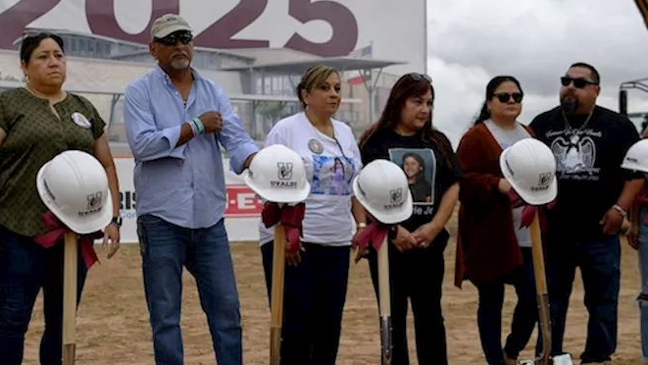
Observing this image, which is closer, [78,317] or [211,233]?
[211,233]

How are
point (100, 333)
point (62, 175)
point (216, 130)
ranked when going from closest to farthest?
point (62, 175) < point (216, 130) < point (100, 333)

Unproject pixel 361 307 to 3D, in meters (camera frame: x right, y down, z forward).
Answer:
(0.37, 1.24, 10.33)

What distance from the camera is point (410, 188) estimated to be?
17.7 feet

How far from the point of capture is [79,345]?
8349 mm

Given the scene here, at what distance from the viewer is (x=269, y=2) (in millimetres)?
9952

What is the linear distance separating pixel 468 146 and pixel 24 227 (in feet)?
8.24

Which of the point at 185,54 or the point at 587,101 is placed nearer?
the point at 185,54

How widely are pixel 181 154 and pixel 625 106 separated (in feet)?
40.6

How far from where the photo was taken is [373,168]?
4.79m

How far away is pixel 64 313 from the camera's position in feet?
13.6

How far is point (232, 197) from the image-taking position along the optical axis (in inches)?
394

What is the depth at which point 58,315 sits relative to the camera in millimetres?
4711

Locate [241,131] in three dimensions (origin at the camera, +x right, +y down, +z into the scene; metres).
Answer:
(-0.40, -0.24, 5.05)

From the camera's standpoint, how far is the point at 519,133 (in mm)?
5921

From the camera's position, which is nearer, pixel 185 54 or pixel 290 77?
pixel 185 54

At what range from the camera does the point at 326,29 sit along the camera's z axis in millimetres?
10093

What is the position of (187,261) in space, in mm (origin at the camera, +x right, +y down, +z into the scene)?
(-660, 382, 5065)

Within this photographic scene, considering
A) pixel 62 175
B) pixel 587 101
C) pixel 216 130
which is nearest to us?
pixel 62 175

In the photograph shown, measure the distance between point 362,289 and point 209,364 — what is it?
14.1 ft

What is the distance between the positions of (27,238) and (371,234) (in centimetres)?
153

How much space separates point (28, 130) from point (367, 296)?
6954 millimetres

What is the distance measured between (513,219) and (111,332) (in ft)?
14.5
